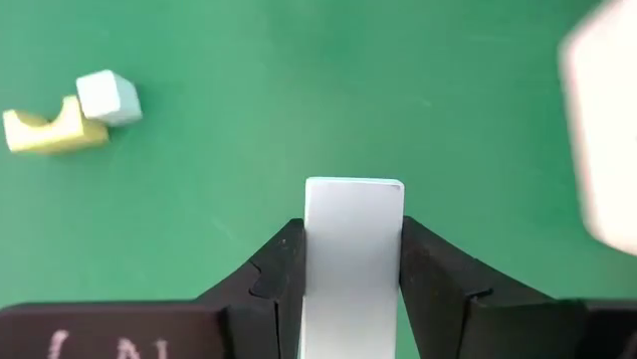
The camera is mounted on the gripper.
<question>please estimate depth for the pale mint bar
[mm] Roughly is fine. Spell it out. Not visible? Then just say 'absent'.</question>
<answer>ninety-three millimetres</answer>
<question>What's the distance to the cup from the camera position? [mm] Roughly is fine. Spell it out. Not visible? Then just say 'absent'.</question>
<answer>absent</answer>
